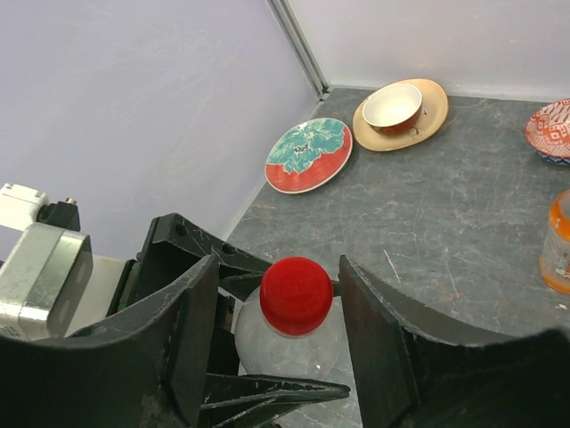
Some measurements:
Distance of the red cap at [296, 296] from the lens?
Close to 145 millimetres.
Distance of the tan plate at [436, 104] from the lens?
Close to 697 millimetres.
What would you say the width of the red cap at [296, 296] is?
roughly 30 millimetres
